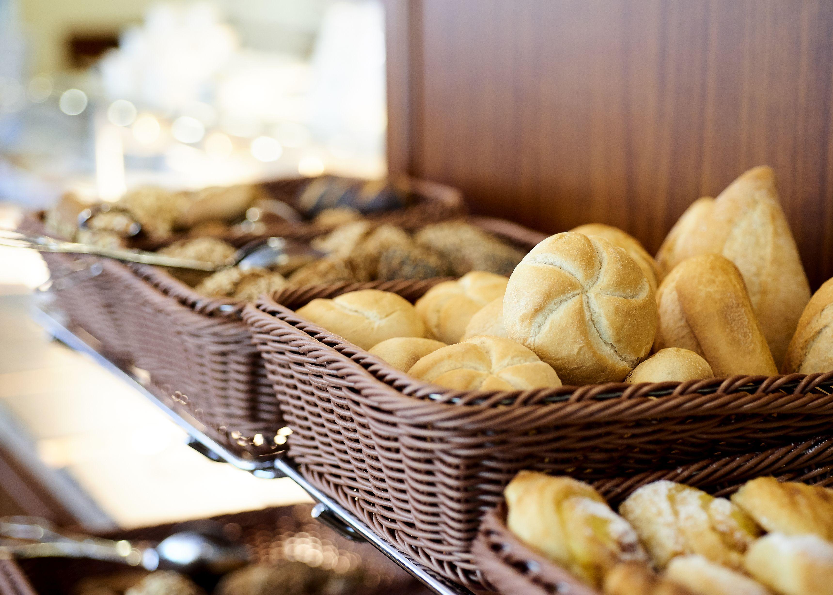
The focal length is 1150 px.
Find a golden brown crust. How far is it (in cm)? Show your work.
Pixel: (581, 308)
Edges: (525, 258), (641, 358)
Span in pixels = √((641 - 525)² + (358 - 258)²) = 153 px
Real span ≈ 8.6 cm
Distance = focal length · real span / span in pixels = 1150 · 8.6 / 153 = 64.6 cm
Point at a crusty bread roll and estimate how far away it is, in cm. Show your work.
Pixel: (755, 252)
Edges: (727, 187), (785, 352)
Span in pixels = √((785 - 727)² + (352 - 187)²) = 175 px
Real span ≈ 11.2 cm
Distance = focal length · real span / span in pixels = 1150 · 11.2 / 175 = 73.6 cm
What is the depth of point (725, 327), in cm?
66.9
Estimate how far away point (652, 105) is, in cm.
94.3
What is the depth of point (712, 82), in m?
0.873
